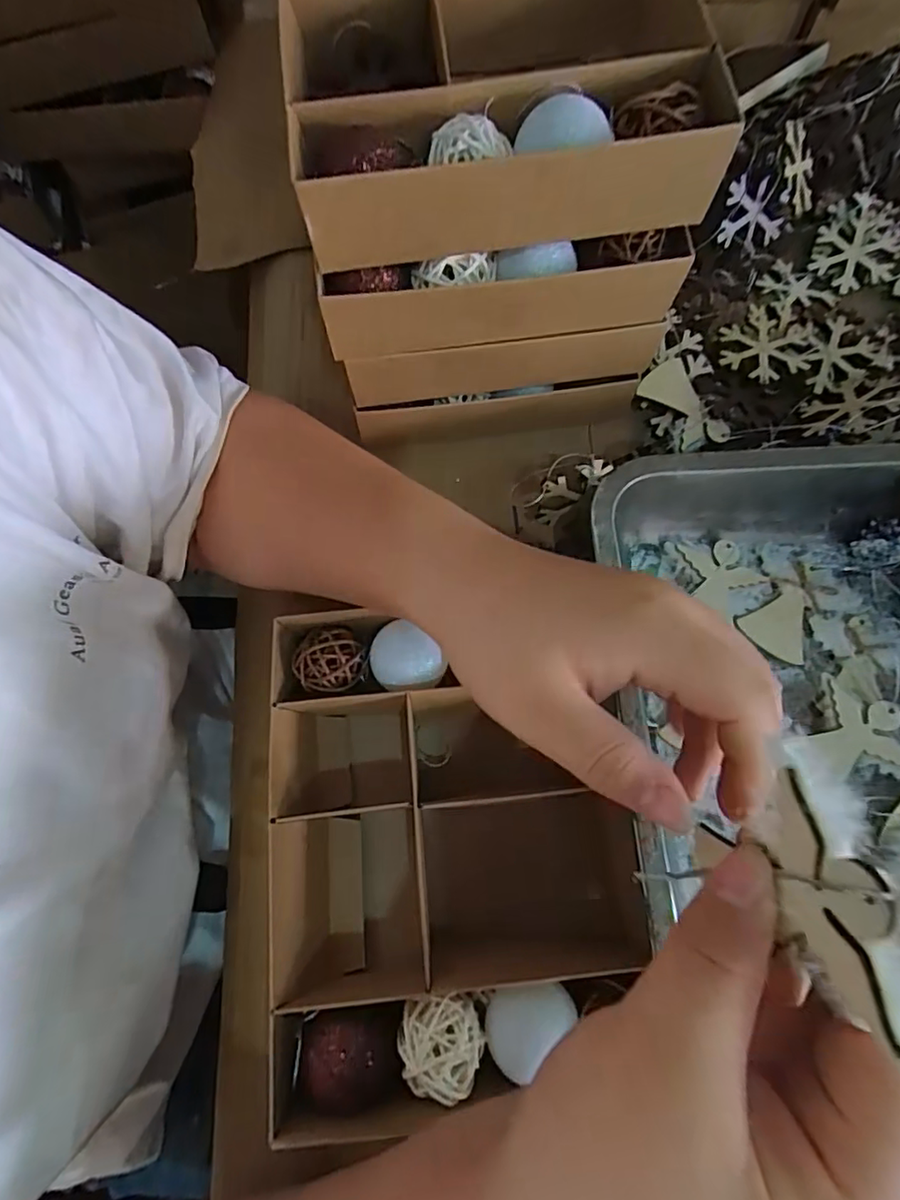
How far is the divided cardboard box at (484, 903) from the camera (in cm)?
26.5
